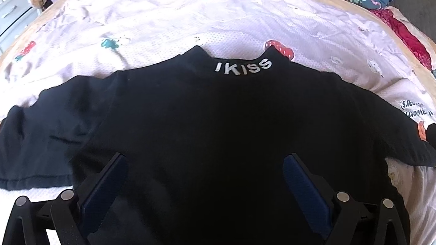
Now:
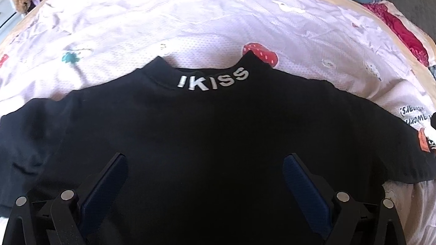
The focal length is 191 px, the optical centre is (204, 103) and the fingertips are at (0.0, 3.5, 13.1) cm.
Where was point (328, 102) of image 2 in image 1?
[337, 93]
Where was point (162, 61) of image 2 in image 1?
[200, 50]
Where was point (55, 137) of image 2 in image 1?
[101, 109]
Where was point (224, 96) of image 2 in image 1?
[252, 81]
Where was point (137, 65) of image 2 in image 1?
[175, 53]
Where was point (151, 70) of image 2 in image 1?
[190, 56]
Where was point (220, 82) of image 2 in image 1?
[249, 69]
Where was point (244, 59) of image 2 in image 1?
[267, 52]
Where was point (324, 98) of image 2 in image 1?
[333, 89]
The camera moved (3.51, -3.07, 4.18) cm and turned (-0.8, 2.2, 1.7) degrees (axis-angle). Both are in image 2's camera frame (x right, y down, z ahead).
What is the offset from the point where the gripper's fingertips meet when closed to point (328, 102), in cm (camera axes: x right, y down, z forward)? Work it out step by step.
In image 1: (337, 93)
Lens distortion: too large to triangulate
Estimated depth: about 21.9 cm
Right of the camera: about 16.9 cm
Down from the camera: about -0.2 cm
From the fingertips = (right, down, depth) - fingertips = (16.9, -0.2, 21.9) - (0.0, 3.5, 13.1) = (16.9, -3.7, 8.8) cm
Between the fingers? no
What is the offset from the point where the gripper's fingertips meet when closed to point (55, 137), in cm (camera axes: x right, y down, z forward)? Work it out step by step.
In image 1: (101, 109)
Lens distortion: too large to triangulate
Estimated depth: about 16.8 cm
Right of the camera: about -17.2 cm
Down from the camera: about 3.9 cm
From the fingertips = (right, down, depth) - fingertips = (-17.2, 3.9, 16.8) - (0.0, 3.5, 13.1) = (-17.2, 0.4, 3.7) cm
Between the fingers? no
